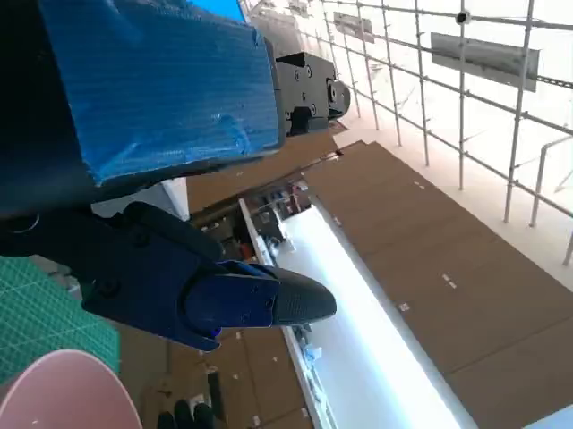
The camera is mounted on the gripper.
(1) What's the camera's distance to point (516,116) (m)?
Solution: 2.75 meters
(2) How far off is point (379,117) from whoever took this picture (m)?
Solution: 4.82 meters
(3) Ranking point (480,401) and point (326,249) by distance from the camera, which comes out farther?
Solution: point (326,249)
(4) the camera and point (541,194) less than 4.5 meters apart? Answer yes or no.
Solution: yes
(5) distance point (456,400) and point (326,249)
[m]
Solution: 1.55 meters
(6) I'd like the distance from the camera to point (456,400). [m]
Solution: 1.75 meters
